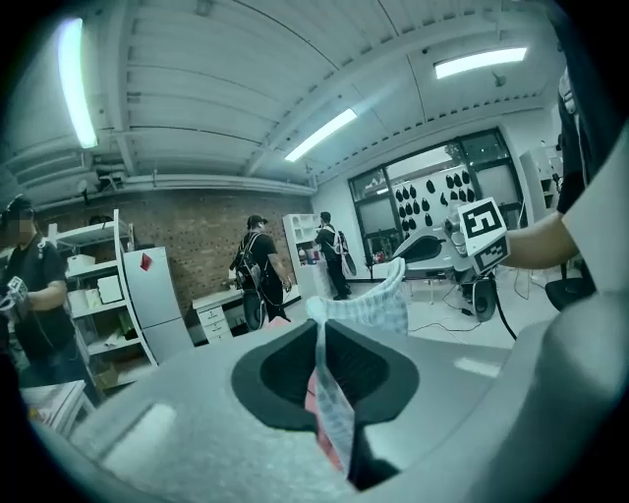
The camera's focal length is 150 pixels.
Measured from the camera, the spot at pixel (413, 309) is 67.7 inches away.
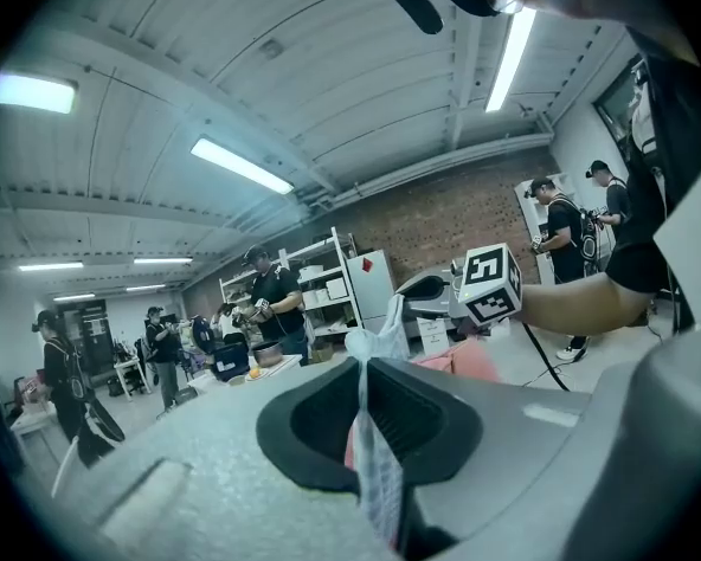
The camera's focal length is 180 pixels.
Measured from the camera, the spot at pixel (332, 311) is 121.6 inches away.
